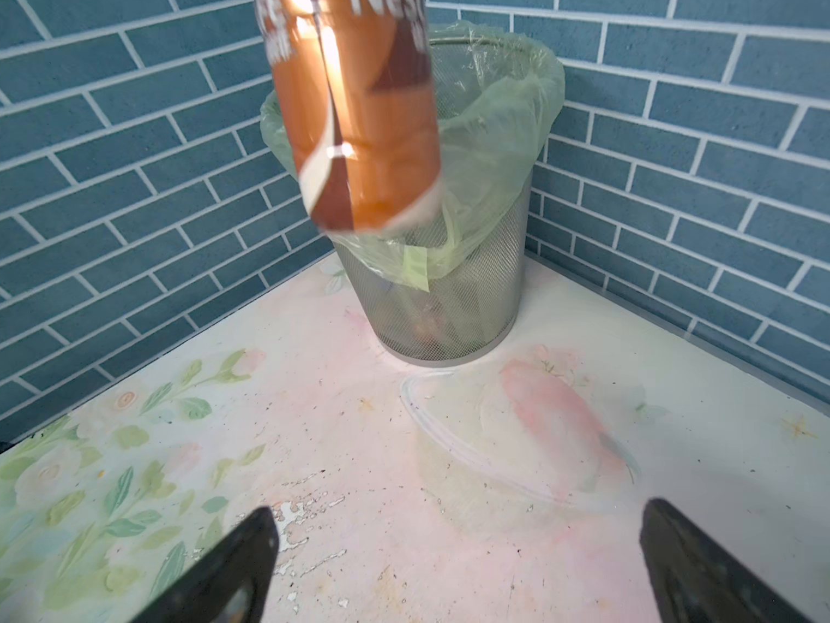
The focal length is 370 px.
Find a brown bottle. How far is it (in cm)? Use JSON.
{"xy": [342, 23], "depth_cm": 11.5}
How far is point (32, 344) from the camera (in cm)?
47.7
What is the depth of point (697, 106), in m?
0.36
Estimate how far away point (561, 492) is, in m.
0.37
